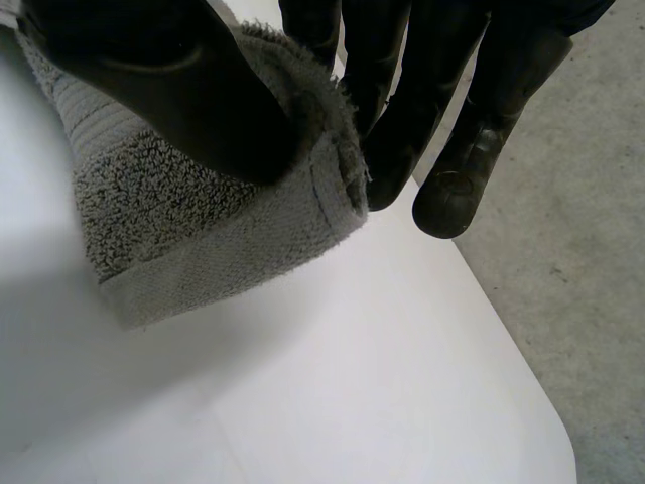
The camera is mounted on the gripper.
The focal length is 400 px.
Estimate the camera's range to point column 173, row 410. Use m.
Answer:
Approximately 0.168 m
Could you estimate how far point column 343, row 407 is from the camera? Use m.
Answer:
Approximately 0.248 m
Which is more close to camera, point column 517, row 260 or point column 332, row 435?
Answer:
Point column 332, row 435
How far is point column 53, row 373 to point column 332, row 435? Use m.
Answer:
Approximately 0.151 m
